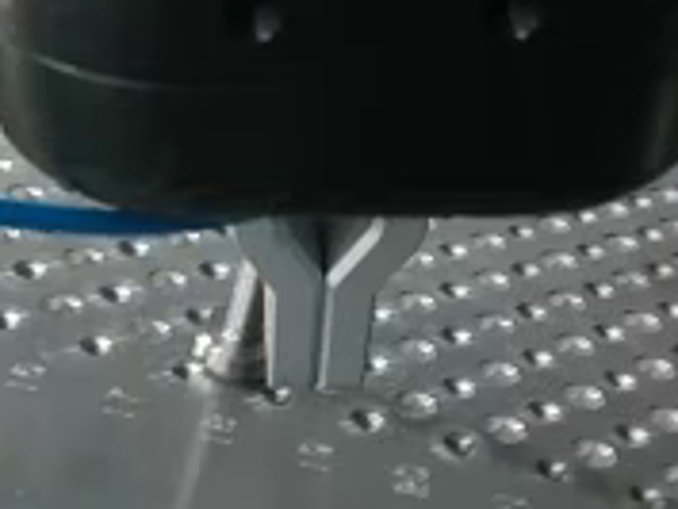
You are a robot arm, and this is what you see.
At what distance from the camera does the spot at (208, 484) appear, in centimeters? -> 22.0 cm or so.
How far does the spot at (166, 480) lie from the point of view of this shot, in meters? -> The camera is 0.218 m from the spot at (166, 480).
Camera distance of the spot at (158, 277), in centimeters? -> That's 27.4 cm.
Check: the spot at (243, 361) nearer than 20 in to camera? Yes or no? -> Yes.
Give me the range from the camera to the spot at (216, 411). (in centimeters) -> The depth is 23.8 cm.
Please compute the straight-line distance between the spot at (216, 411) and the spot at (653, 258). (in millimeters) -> I'd say 162 mm.
